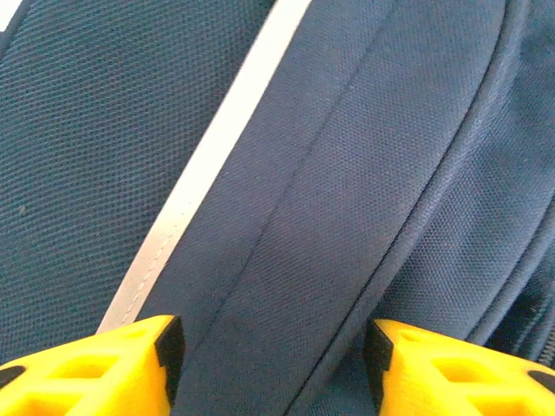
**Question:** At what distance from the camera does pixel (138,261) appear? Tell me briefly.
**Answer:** 10.5 centimetres from the camera.

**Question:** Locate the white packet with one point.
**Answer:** I can't spot any white packet.

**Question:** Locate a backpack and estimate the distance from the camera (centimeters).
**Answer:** (373,173), 9.8 centimetres

